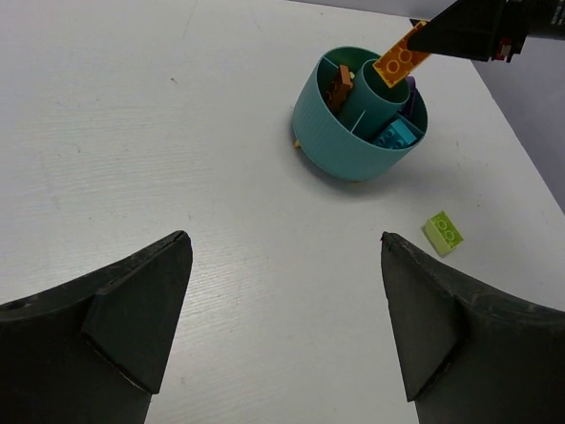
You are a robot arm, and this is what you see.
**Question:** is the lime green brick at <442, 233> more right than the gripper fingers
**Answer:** Yes.

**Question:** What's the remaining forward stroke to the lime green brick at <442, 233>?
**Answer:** 19.1 centimetres.

